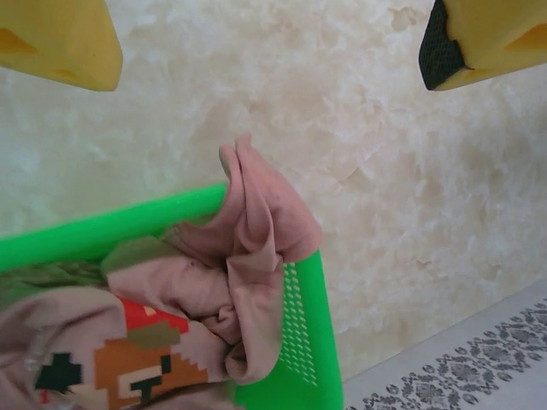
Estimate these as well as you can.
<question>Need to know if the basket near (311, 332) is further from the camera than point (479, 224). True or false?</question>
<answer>False.</answer>
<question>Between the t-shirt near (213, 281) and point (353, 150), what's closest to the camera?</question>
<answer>The t-shirt near (213, 281).</answer>
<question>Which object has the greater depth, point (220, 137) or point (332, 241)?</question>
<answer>Point (332, 241).</answer>
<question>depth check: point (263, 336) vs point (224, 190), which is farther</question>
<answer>Point (263, 336).</answer>
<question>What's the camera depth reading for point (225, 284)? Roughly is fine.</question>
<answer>270 mm.</answer>
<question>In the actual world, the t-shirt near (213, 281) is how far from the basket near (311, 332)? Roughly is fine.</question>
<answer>92 mm.</answer>
